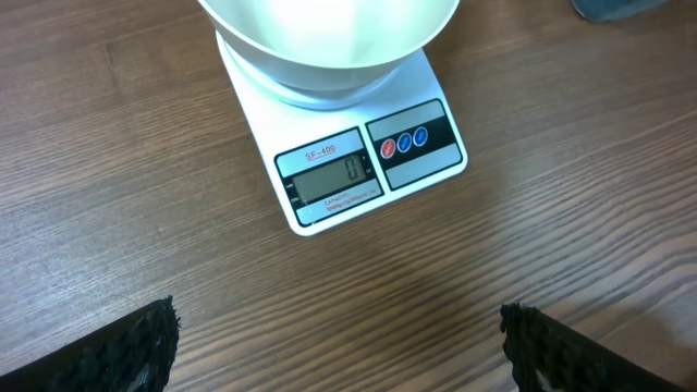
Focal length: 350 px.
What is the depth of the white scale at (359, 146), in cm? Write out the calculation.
Real size ≈ 14.9 cm
Opposite edges: (255, 138), (431, 68)
Size in pixels = √((431 − 255)² + (138 − 68)²) = 189 px
Distance = focal length × real size ÷ size in pixels = 350 × 14.9 ÷ 189 = 27.6 cm
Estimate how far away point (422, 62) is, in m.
0.282
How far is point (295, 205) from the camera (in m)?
0.250
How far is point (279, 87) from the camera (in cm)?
24.3
